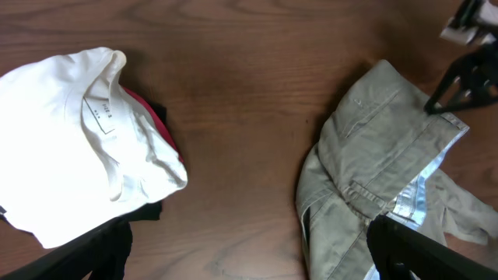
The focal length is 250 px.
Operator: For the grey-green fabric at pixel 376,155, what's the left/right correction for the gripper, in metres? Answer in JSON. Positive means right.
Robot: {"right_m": 0.189}
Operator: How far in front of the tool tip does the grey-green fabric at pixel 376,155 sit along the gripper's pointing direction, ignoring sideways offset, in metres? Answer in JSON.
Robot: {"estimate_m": 0.260}
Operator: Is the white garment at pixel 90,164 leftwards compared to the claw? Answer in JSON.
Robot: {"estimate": true}
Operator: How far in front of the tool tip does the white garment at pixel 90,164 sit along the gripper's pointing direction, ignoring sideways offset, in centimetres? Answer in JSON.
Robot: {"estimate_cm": 16.5}
